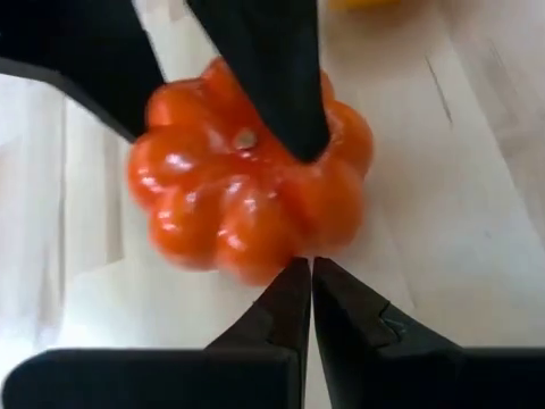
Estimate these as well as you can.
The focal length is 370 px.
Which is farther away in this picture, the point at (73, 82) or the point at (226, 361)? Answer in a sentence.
The point at (73, 82) is more distant.
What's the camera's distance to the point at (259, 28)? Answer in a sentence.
I'd say 0.077 metres.
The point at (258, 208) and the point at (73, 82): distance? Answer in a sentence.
They're about 0.081 metres apart.
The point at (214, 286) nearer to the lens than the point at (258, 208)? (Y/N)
N
